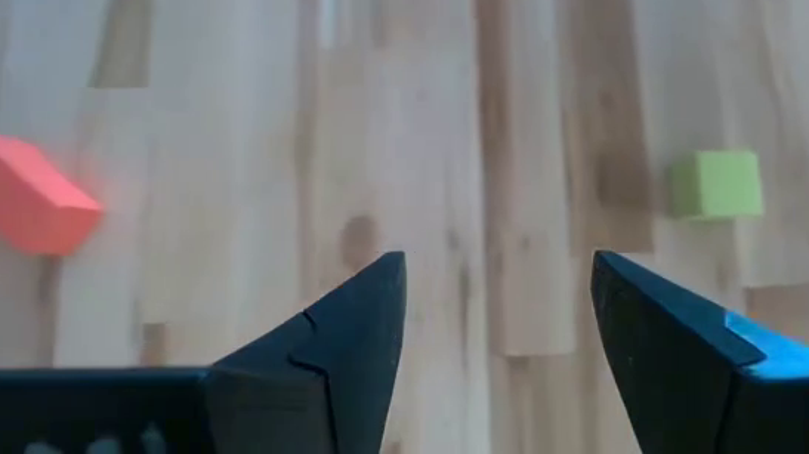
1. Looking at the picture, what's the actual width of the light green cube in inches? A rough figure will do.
Just about 2 inches.
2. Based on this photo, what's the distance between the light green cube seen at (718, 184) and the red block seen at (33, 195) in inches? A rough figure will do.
~13 inches
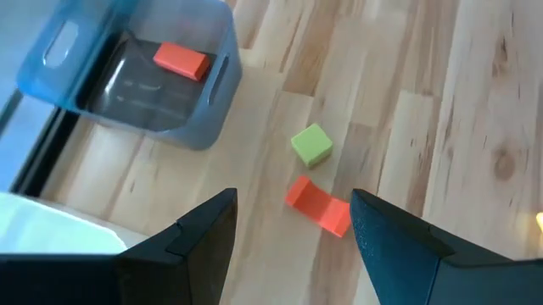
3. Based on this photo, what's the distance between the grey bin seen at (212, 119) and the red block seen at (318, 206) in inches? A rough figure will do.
~5 inches
